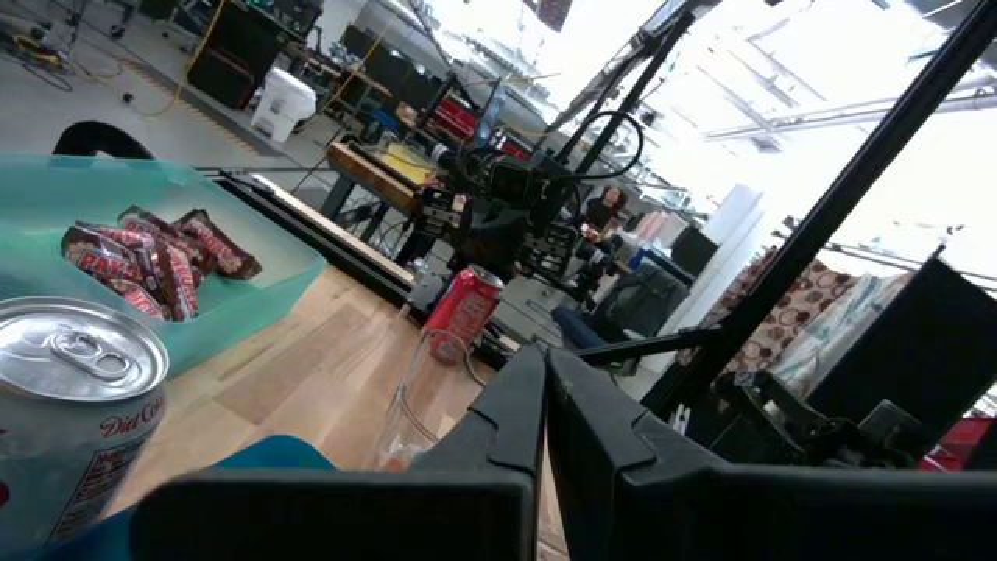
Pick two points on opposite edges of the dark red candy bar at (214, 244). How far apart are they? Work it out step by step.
True span ≈ 9.1 cm
Edges: (184, 216), (250, 278)
Span in pixels = √((250 − 184)² + (278 − 216)²) = 91 px
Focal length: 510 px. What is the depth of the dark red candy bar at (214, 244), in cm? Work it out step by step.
Distance from the camera = focal length × true span ÷ span in pixels = 510 × 9.1 ÷ 91 = 51.0 cm
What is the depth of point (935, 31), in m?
2.87
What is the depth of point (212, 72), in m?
4.94
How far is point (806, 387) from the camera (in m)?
2.61
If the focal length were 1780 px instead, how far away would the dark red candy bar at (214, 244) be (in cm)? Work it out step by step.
Distance from the camera = focal length × true span ÷ span in pixels = 1780 × 9.1 ÷ 91 = 178.0 cm
